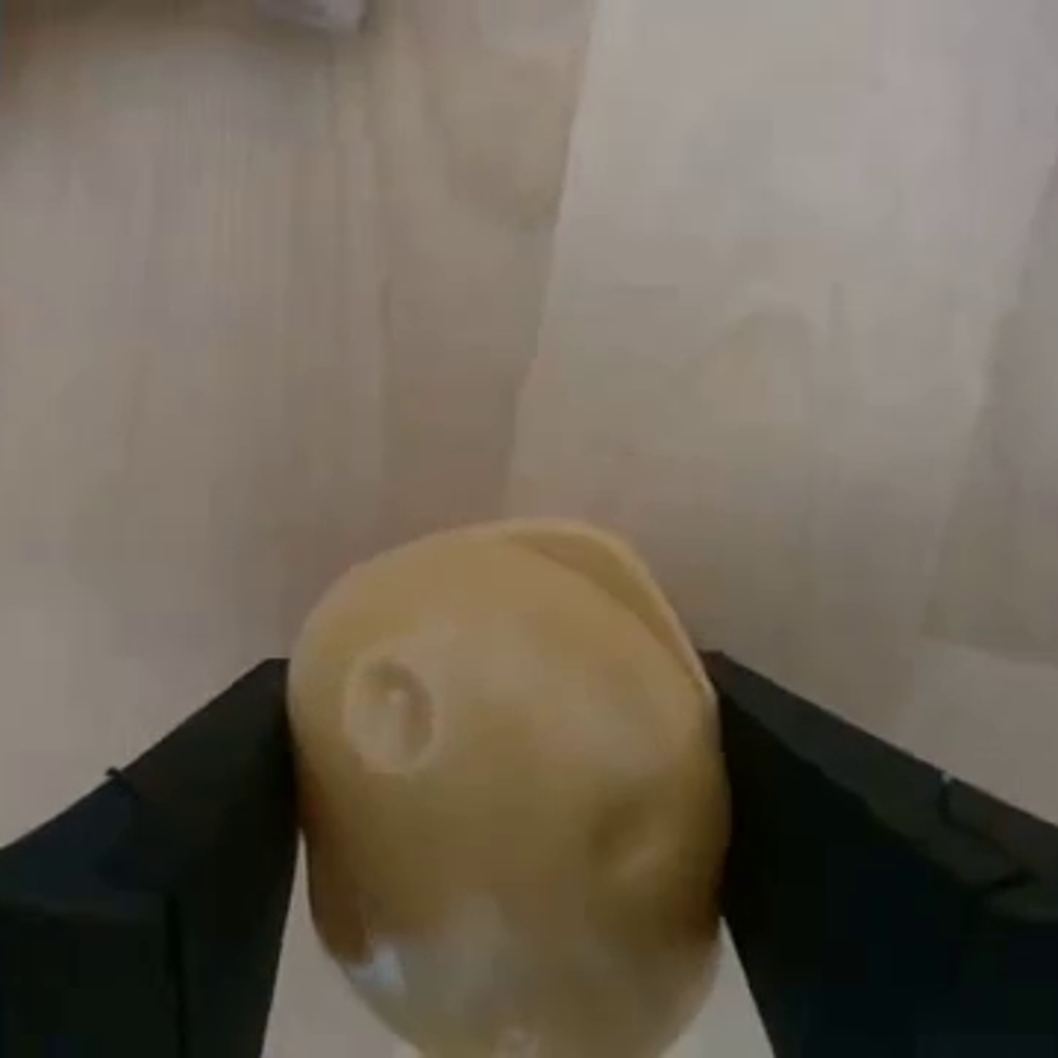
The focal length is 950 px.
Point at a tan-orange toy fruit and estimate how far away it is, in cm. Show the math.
Pixel: (504, 703)
Endpoints: (305, 817), (720, 775)
Apparent size = sqrt((720 - 305)^2 + (817 - 775)^2) = 417 px
True size: about 3.8 cm
Depth = focal length * true size / apparent size = 950 * 3.8 / 417 = 8.7 cm
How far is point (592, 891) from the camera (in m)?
0.079
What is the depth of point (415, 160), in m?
0.107
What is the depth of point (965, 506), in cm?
10.0
